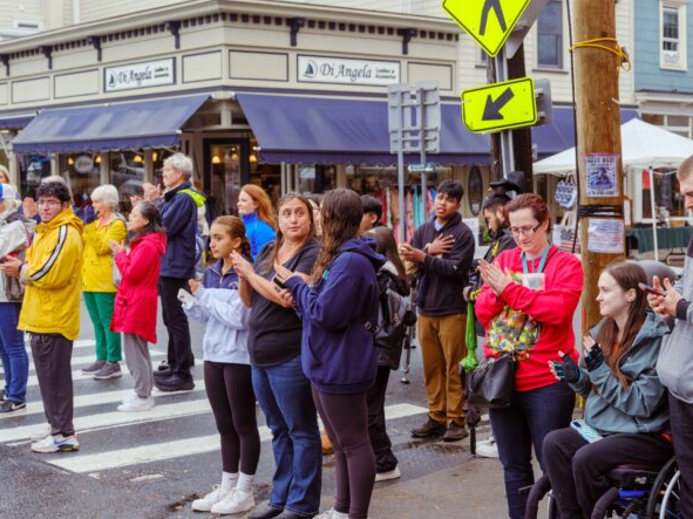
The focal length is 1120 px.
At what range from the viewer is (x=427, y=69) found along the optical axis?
79.2 feet

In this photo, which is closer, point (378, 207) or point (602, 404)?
point (602, 404)

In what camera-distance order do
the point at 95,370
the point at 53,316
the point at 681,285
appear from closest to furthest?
the point at 681,285 → the point at 53,316 → the point at 95,370

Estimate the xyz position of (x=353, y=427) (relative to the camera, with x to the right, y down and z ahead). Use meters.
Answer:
(0.04, 0.87, 5.83)

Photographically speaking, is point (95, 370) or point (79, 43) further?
point (79, 43)

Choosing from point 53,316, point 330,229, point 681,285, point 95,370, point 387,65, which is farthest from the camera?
point 387,65

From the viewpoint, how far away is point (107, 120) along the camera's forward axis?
22.6 m

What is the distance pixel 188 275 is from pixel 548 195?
1733 centimetres

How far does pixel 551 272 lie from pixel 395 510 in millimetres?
1907

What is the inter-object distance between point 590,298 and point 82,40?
18693mm

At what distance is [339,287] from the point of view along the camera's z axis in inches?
221

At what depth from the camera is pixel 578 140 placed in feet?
24.6

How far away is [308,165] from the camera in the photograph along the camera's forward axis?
73.5ft

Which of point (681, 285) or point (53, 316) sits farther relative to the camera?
point (53, 316)

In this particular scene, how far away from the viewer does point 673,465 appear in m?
4.91

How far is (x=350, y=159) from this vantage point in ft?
70.6

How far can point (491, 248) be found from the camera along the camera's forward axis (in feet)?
24.2

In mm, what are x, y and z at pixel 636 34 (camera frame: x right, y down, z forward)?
(7400, -5753, 28498)

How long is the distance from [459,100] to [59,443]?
17.5 metres

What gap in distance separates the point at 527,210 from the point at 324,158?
15661mm

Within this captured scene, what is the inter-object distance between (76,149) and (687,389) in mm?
19853

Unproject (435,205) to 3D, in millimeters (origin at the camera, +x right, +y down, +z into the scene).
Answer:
(657, -398, 8237)

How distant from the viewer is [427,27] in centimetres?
2378
